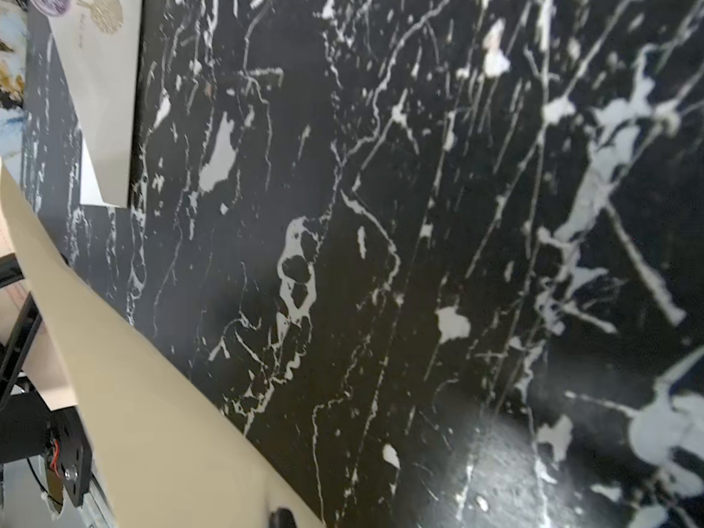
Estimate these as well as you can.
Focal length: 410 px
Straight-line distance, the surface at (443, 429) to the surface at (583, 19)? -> 11.5 centimeters.
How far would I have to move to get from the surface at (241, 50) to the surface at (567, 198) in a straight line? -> 16.6 centimeters.
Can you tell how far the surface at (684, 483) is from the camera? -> 10.8 centimeters.
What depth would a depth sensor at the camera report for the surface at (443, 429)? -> 14.1 centimeters.
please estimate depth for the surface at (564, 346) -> 12.3 centimeters.
